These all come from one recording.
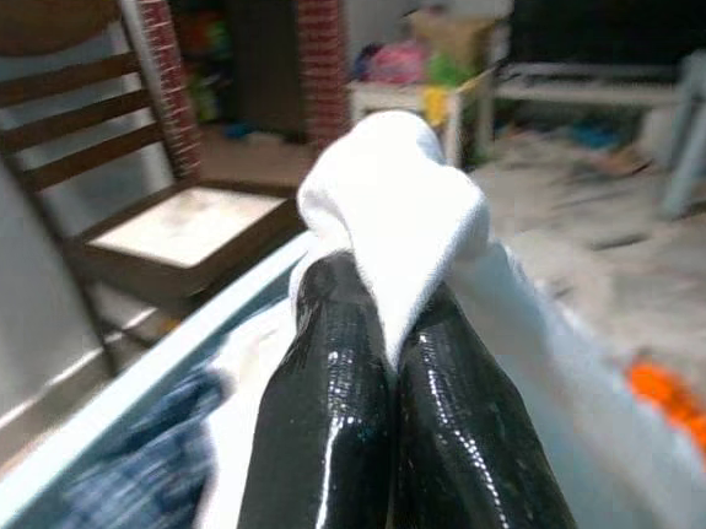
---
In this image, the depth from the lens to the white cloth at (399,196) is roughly 8.5 centimeters.
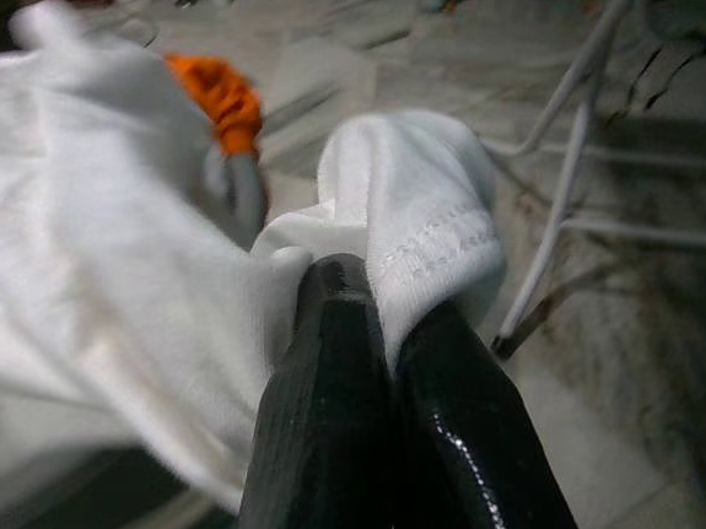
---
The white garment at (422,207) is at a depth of 7.9 centimeters.
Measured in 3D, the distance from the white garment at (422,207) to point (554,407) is 84.3 centimeters.
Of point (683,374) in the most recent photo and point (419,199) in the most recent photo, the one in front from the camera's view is point (419,199) in the most recent photo.
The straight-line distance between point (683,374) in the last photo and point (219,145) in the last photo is 88.7 centimeters.
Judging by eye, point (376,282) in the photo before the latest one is 7.4 centimeters from the camera.
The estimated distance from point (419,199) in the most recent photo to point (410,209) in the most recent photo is 0.3 centimeters.
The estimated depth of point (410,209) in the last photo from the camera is 7.9 centimeters.
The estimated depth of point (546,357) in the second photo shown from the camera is 86.3 centimeters.
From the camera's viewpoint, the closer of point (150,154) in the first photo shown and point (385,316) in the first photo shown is point (385,316) in the first photo shown.
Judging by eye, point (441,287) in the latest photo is 6.7 centimeters from the camera.
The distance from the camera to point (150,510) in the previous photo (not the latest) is 23.6 centimeters.
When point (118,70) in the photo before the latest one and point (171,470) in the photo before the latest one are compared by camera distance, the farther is point (118,70) in the photo before the latest one.
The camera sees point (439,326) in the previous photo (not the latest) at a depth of 6.6 centimeters.
